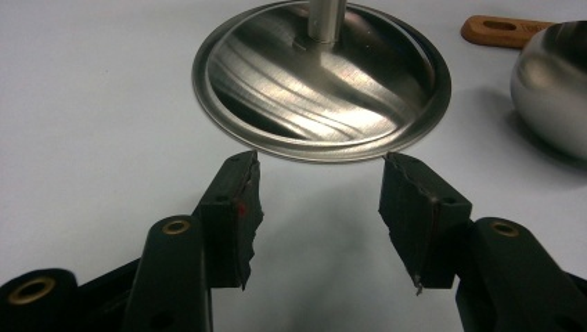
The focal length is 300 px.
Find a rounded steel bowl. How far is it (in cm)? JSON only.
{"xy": [553, 86], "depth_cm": 12.0}
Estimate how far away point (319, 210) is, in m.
0.124
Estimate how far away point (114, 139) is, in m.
0.145
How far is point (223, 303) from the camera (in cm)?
10.3
